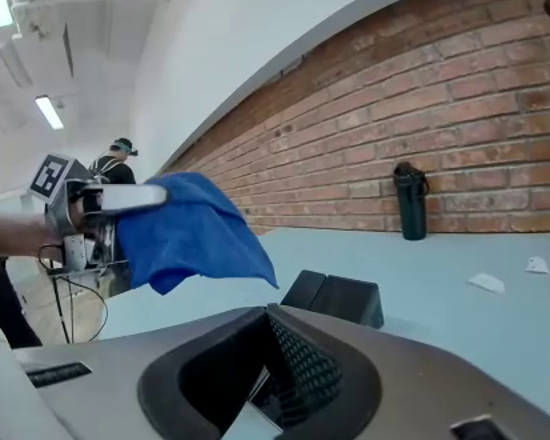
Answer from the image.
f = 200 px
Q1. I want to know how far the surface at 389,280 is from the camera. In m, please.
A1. 0.385

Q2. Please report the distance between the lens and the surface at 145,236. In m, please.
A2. 0.203

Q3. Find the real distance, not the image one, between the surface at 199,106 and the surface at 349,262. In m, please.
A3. 1.139

